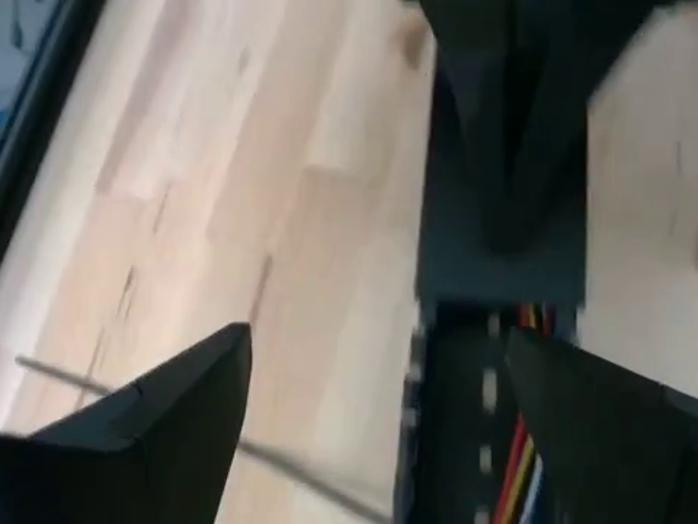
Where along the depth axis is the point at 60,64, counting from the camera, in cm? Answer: About 29 cm from the camera.
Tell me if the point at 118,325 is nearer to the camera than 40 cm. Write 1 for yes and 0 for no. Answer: 1
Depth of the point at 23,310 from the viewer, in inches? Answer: Somewhere near 10 in.
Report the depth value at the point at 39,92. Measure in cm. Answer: The camera is 28 cm from the point at 39,92.
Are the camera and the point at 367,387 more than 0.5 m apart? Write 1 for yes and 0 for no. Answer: 0
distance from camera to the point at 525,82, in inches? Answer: The depth is 5 in.
